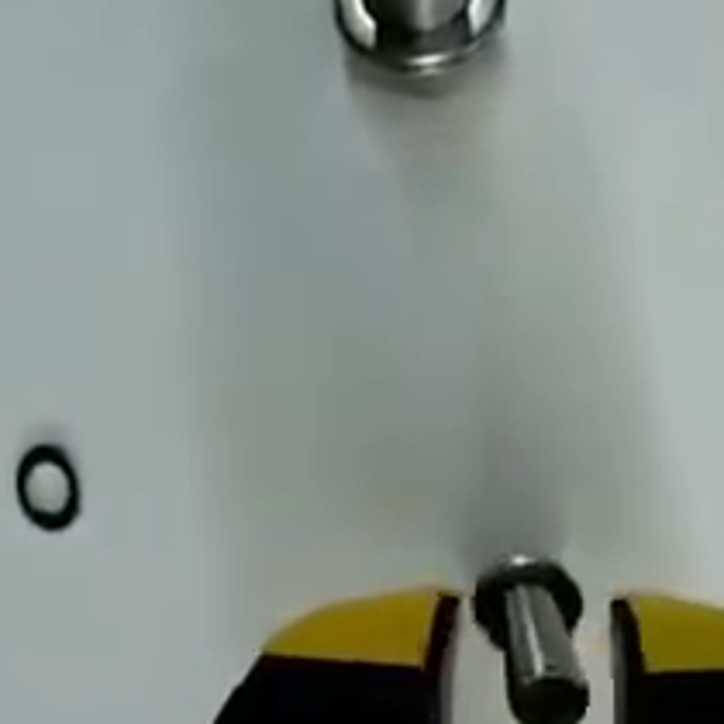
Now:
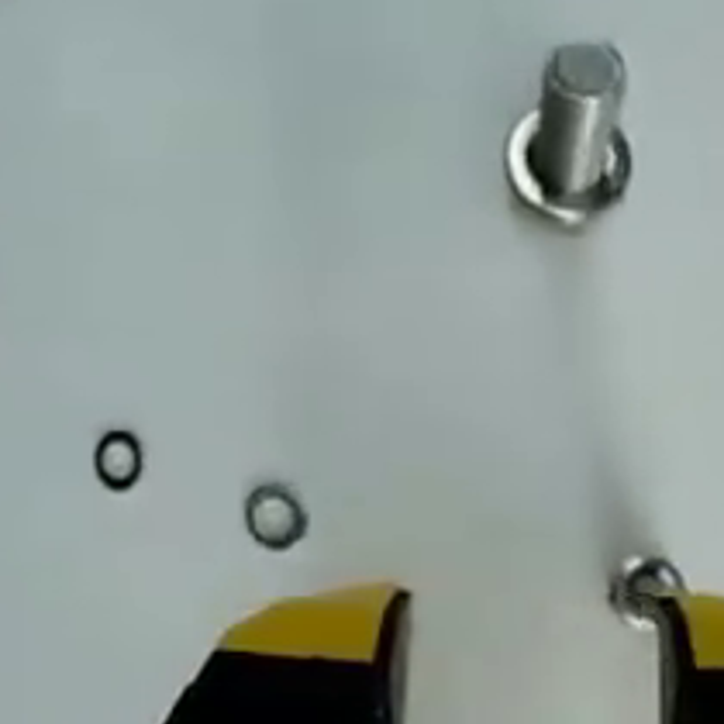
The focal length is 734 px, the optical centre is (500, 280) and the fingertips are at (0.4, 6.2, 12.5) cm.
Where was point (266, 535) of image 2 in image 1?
[42, 512]
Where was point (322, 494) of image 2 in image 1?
[107, 459]
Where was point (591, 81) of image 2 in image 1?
out of view
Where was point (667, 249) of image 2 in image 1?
[580, 140]
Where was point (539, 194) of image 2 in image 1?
[374, 35]
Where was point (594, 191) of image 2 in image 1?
[453, 30]
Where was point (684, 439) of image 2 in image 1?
[605, 380]
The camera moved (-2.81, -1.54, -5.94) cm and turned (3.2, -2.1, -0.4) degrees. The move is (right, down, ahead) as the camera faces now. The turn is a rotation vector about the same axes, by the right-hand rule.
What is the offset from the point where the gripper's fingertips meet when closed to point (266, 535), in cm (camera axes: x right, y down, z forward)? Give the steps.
In image 1: (42, 512)
Lens distortion: too large to triangulate
Depth: about 19.1 cm
Right of the camera: about -6.6 cm
Down from the camera: about 7.2 cm
From the fingertips = (right, down, depth) - fingertips = (-6.6, 7.2, 19.1) - (0.4, 6.2, 12.5) = (-7.0, 1.0, 6.6) cm
Is that point where the fingertips would close? no
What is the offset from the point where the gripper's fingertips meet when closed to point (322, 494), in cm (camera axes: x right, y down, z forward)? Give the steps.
In image 1: (107, 459)
Lens distortion: too large to triangulate
Depth: about 19.4 cm
Right of the camera: about -4.9 cm
Down from the camera: about 6.0 cm
From the fingertips = (right, down, depth) - fingertips = (-4.9, 6.0, 19.4) - (0.4, 6.2, 12.5) = (-5.3, -0.2, 6.9) cm
Is that point where the fingertips would close? no
